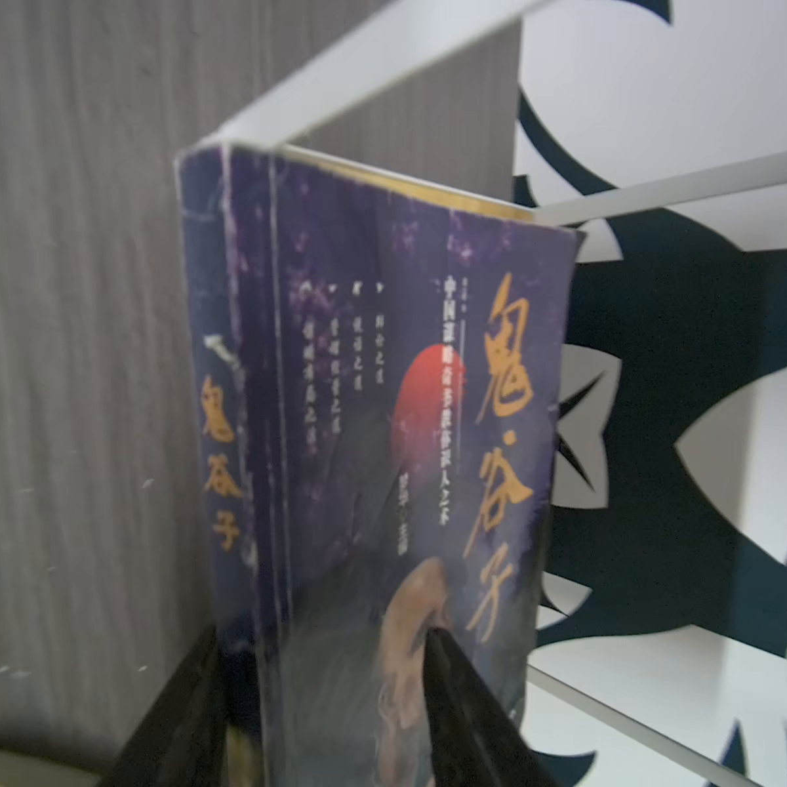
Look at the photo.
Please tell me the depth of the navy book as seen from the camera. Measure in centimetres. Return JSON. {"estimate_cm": 9.4}
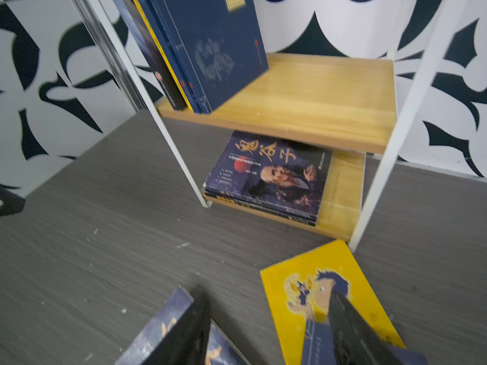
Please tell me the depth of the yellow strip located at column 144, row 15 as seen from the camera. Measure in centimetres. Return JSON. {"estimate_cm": 18.5}
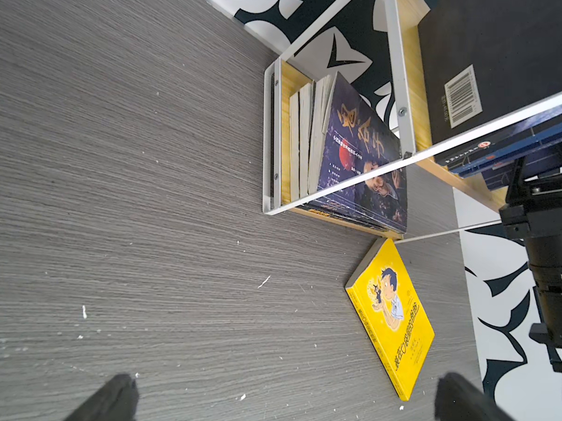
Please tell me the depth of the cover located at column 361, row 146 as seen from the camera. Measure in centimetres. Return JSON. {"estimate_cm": 43.1}
